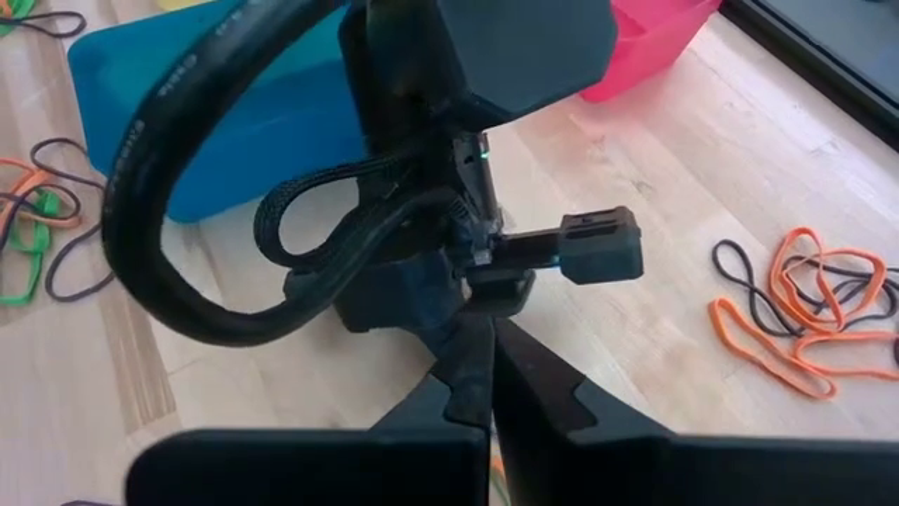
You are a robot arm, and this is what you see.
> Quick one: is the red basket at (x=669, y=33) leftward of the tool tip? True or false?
False
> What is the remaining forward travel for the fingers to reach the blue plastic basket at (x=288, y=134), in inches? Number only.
8
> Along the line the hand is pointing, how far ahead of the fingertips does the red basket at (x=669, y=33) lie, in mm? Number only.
273
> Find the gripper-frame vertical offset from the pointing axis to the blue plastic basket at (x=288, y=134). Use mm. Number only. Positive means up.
27
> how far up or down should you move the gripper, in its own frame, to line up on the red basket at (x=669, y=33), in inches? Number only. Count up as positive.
4
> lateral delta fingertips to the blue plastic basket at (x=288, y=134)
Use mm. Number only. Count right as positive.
-111
